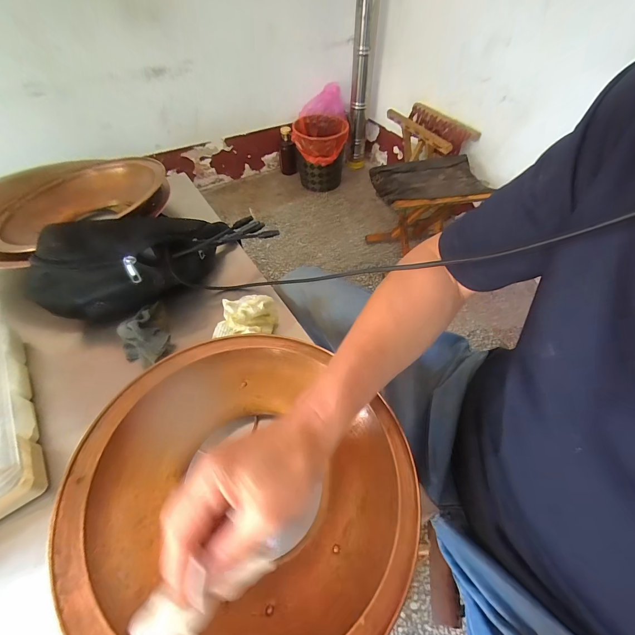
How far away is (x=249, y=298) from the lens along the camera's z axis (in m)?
0.41

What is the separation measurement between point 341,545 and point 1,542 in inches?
13.97

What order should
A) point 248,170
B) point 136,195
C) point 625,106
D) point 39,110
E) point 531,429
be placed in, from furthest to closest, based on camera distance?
point 248,170 → point 39,110 → point 136,195 → point 531,429 → point 625,106

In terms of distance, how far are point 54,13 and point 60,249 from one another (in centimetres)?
94.1

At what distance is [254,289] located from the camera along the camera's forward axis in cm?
49.6

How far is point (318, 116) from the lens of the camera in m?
1.39

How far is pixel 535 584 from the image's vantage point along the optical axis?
10.65 inches

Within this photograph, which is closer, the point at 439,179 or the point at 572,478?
the point at 572,478

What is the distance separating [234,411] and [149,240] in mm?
260

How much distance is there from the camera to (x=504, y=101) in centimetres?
95.7

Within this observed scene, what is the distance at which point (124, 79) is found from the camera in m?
1.04

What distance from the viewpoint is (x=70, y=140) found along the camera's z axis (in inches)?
45.87

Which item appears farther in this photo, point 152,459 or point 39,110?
point 39,110

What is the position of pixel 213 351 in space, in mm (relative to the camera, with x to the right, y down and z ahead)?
(-117, 39, 353)

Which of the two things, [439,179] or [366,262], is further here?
[366,262]

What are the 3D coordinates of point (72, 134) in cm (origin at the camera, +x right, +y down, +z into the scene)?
(-90.0, -67.3, 114.9)

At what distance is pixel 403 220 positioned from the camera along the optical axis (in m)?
1.09

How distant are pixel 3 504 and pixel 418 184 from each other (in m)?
1.10

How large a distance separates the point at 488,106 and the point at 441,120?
0.550 feet

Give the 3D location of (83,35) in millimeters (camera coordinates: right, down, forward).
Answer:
(-675, -813, 900)

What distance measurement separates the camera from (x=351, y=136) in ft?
4.95

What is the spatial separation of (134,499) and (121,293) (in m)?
0.28

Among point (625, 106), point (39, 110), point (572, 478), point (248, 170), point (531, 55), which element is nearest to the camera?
point (625, 106)
